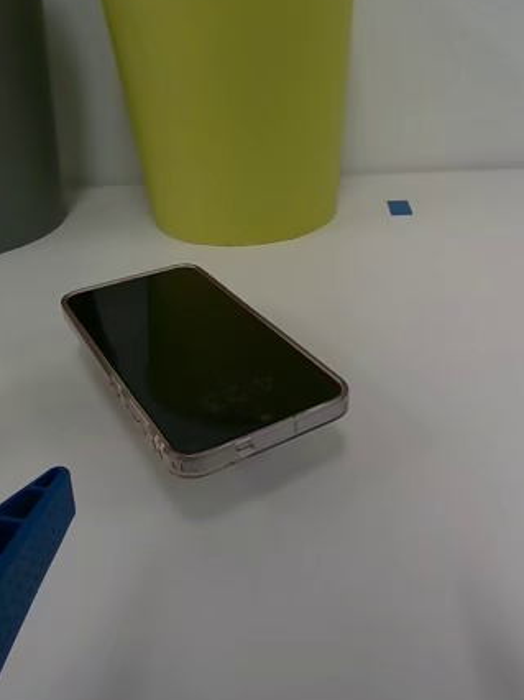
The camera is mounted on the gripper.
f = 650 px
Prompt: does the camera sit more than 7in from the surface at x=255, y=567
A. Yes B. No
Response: A

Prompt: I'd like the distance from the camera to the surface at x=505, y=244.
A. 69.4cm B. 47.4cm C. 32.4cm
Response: B

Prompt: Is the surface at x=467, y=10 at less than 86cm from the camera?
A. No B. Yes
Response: B

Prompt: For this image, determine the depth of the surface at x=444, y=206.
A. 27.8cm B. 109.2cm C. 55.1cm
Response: C

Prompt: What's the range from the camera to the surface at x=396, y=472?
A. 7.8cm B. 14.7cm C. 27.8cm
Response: C

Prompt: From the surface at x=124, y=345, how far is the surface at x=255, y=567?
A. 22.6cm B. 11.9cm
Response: B

